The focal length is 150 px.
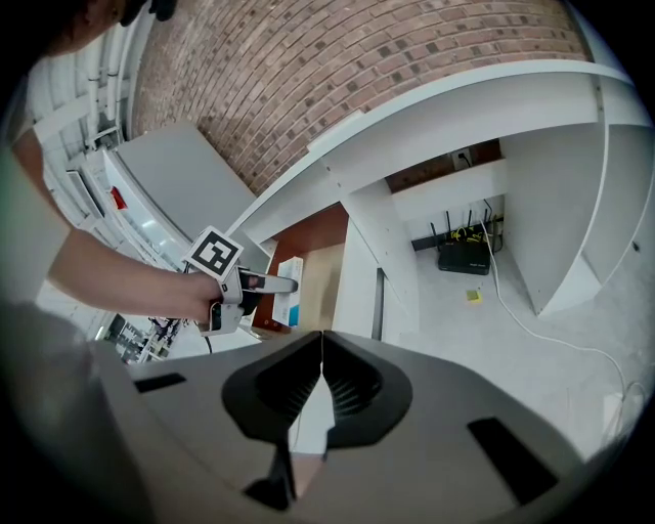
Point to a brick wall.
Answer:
[358,61]

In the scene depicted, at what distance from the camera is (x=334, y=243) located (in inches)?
17.74

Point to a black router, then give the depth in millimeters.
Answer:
(465,252), 628 millimeters

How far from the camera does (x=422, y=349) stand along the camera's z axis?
1.748 ft

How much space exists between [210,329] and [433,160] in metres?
0.956

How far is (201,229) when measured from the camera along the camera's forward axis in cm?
63.1

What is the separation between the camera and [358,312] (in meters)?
0.268

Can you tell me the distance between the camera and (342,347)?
0.261ft

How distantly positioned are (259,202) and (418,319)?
73.4 centimetres

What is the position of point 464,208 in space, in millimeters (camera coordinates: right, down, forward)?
(659, -241, 578)

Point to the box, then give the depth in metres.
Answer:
[294,272], 0.293 metres

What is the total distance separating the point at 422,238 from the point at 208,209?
117.9 cm

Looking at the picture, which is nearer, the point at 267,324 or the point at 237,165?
the point at 267,324

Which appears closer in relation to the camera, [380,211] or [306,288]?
[380,211]

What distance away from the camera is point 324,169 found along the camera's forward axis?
231mm

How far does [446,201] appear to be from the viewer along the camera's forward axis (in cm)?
54.5

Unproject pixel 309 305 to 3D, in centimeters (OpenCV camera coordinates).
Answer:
(-4.5, 12.8, 41.1)

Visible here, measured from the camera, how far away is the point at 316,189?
264 millimetres

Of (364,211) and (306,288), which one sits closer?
(364,211)
